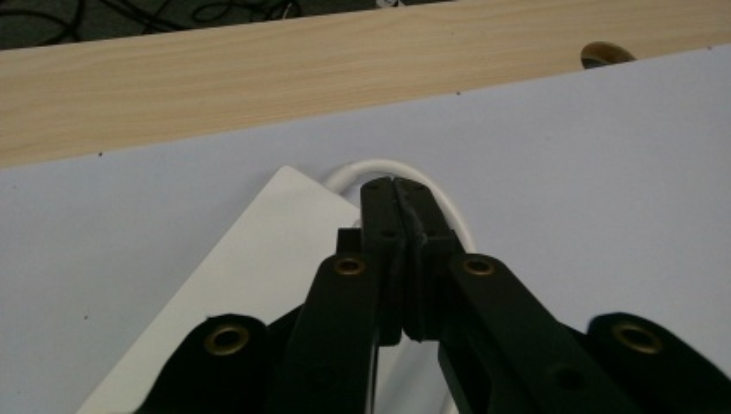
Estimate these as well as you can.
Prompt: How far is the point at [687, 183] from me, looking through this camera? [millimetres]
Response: roughly 226 millimetres

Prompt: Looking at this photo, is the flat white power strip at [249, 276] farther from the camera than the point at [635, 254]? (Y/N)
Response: N

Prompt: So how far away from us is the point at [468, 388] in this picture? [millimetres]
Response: roughly 69 millimetres

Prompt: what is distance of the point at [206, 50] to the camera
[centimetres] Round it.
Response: roughly 24 centimetres

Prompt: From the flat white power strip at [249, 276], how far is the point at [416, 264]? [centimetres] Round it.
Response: roughly 9 centimetres

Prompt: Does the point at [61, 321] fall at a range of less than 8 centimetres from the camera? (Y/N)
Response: N

